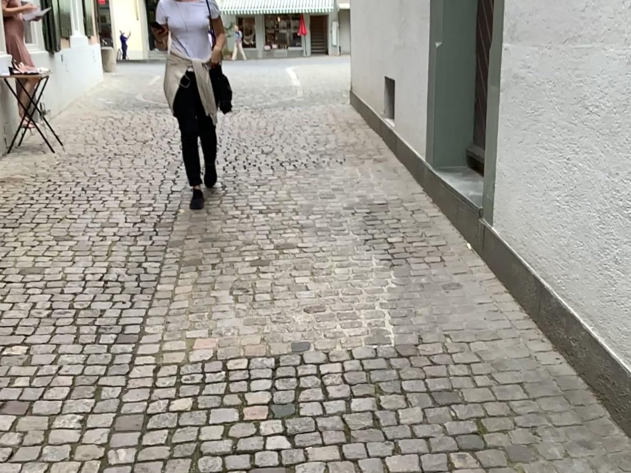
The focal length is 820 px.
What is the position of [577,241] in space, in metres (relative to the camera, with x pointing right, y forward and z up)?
(0.94, 2.96, -0.02)

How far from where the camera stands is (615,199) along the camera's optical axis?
8.59 ft

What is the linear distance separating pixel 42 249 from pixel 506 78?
2726 mm

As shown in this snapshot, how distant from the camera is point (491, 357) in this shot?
322cm

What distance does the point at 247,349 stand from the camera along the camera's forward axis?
339 cm

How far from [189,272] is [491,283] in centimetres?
157

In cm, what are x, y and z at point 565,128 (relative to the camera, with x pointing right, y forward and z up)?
(92, 306, 39)

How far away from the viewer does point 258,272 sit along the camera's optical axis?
4.37 meters

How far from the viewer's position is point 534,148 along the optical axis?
3.44 m

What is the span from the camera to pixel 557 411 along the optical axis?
275 cm

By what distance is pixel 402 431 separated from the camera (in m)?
2.68

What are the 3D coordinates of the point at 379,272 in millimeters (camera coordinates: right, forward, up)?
(332, 4293, -188)

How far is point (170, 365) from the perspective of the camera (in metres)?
3.25

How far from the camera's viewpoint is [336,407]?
9.35 ft
